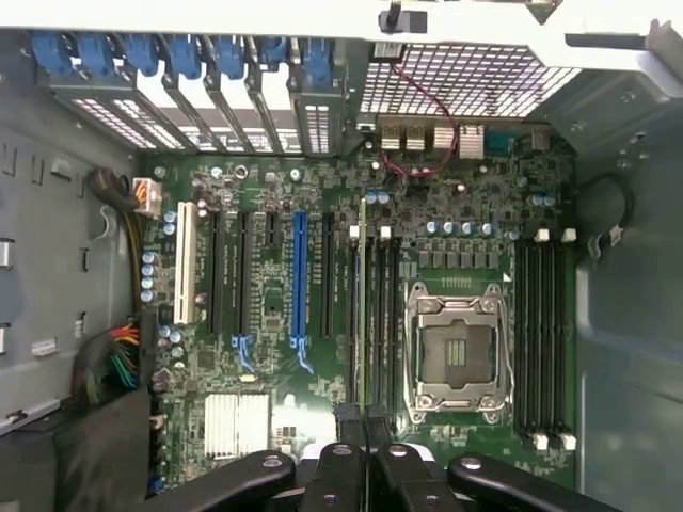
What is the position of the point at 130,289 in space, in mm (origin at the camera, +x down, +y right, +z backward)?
(21, -154, -308)

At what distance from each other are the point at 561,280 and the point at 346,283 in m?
0.161

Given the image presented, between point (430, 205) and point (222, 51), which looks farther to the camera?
point (430, 205)

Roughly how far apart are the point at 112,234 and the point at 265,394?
152 mm

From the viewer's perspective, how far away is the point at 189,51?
0.191 m

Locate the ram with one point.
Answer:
(363, 298)

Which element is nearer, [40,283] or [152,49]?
[152,49]

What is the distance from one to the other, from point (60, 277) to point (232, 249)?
112mm

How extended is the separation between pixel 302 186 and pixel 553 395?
0.802 ft

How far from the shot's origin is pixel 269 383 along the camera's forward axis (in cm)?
30.7

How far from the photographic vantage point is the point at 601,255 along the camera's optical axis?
0.294 metres

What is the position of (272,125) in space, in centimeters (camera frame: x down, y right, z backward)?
(-8.1, -4.1, -25.1)

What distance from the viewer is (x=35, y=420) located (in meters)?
0.202

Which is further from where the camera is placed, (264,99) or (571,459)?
(571,459)

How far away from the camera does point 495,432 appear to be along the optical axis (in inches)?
12.22

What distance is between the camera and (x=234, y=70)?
0.649 feet

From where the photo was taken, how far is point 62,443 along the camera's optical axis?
0.633 ft

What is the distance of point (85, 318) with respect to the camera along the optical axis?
253 mm
